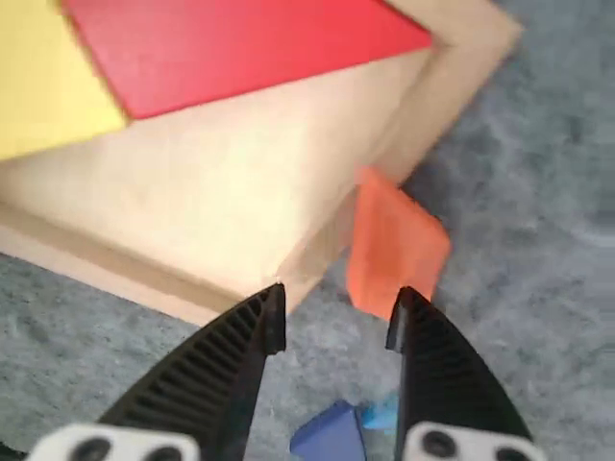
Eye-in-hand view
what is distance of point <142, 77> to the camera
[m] 0.096
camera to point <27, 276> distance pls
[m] 0.147
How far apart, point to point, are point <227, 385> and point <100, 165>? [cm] 7.1
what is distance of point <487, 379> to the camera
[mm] 91
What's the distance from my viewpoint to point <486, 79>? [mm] 101
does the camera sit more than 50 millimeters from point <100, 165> yes
